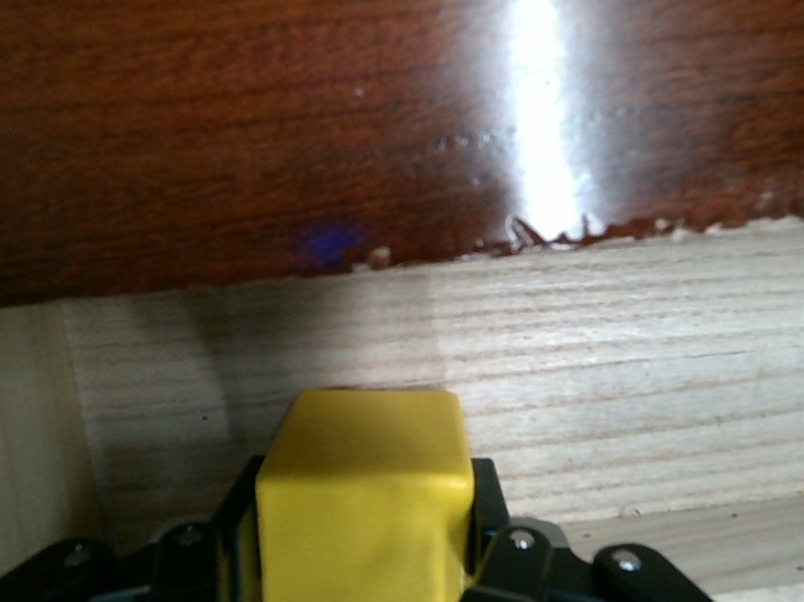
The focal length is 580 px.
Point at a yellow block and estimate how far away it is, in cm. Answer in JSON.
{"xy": [365, 479], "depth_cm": 13.0}
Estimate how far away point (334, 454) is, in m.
0.140
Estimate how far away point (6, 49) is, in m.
0.080
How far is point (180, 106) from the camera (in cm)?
8.3
